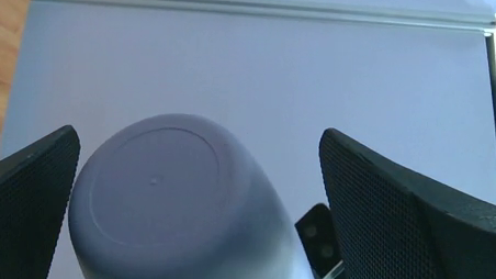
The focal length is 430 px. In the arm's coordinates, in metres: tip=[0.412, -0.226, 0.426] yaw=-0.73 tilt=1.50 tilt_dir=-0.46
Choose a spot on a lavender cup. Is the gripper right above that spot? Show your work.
Lavender cup: pixel (170, 227)
Where the gripper would land: left of the picture
Error right in the picture ≈ -0.044 m, after correcting for the viewing angle (in raw pixels, the point is right of the landing spot)
Error up in the picture ≈ 0.007 m
Picture right, in the arm's axes = (cos(yaw), sin(yaw)) = (cos(-0.73), sin(-0.73)) = (0.745, -0.667)
Picture up, in the arm's axes = (-sin(yaw), cos(yaw)) = (0.667, 0.745)
Move = error right * picture right + error up * picture up = -0.044 * (0.745, -0.667) + 0.007 * (0.667, 0.745) = (-0.028, 0.035) m
Target = tip + move = (0.412, -0.226) + (-0.028, 0.035) = (0.384, -0.191) m
Length of the move = sqrt((-0.028)^2 + 0.035^2) = 0.045 m
Lined up (within 0.02 m)? 0.045 >= 0.02, so no
